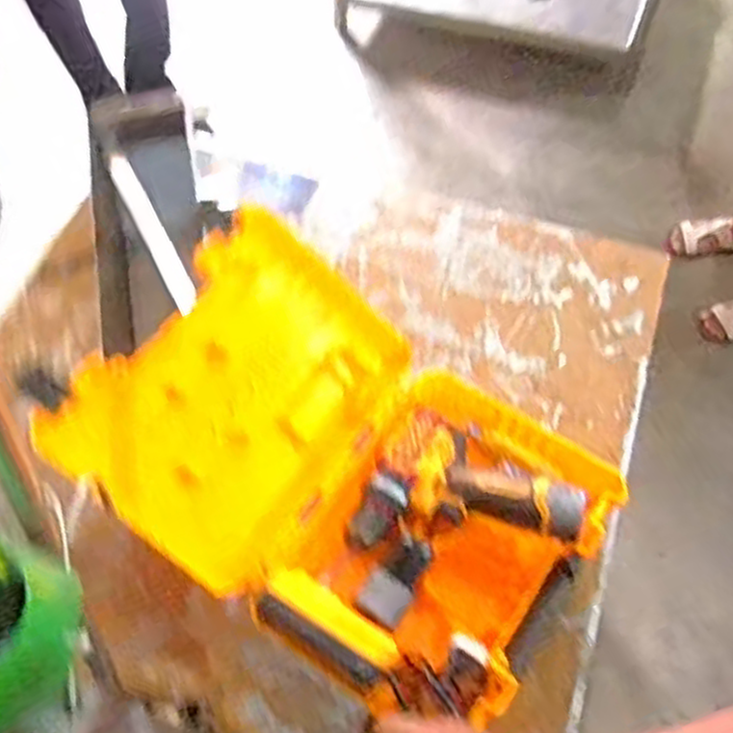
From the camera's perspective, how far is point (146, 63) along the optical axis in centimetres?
204.3

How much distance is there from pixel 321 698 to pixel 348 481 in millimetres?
209

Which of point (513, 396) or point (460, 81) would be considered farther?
point (460, 81)

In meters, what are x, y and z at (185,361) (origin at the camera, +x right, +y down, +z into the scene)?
(-0.174, -0.005, 0.738)

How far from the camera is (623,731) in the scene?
1368 millimetres

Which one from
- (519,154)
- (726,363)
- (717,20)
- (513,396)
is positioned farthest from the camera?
(717,20)

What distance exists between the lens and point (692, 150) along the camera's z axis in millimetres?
2088

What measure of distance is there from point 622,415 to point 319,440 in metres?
0.343

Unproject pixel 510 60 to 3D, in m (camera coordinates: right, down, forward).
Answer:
(0.409, -0.873, 2.189)

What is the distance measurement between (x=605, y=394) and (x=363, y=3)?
1.856 metres

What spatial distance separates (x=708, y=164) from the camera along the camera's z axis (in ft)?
6.770

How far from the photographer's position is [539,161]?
2.009 meters

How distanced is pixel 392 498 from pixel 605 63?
180.2 cm

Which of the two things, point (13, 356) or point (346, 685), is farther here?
point (13, 356)

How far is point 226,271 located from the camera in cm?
75.8

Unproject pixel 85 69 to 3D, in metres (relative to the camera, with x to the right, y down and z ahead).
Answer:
(-0.749, -0.789, 2.056)

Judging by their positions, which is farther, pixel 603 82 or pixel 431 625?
pixel 603 82

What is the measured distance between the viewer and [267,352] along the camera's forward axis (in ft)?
2.534

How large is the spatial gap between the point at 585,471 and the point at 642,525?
0.922 meters

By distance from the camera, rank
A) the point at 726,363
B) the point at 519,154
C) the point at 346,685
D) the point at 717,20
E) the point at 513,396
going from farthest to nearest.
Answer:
the point at 717,20
the point at 519,154
the point at 726,363
the point at 513,396
the point at 346,685

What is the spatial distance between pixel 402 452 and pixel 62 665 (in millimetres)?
393

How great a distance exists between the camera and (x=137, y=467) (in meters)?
0.704

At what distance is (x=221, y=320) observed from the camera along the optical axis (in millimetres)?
756
